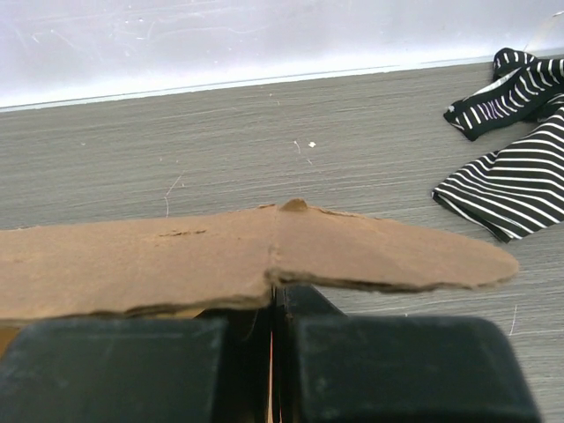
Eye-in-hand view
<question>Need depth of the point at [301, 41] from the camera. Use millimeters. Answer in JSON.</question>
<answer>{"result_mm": 432}</answer>
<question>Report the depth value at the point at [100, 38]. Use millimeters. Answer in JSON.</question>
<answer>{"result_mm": 412}</answer>
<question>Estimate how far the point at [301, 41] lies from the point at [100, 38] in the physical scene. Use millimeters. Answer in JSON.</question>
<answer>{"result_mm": 245}</answer>
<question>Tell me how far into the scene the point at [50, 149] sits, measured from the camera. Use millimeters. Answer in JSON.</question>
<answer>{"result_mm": 431}</answer>
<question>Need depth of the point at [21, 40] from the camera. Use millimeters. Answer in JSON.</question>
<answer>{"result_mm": 411}</answer>
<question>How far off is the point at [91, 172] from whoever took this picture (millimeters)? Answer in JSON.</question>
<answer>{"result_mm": 409}</answer>
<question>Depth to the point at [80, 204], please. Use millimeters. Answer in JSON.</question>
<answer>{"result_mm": 390}</answer>
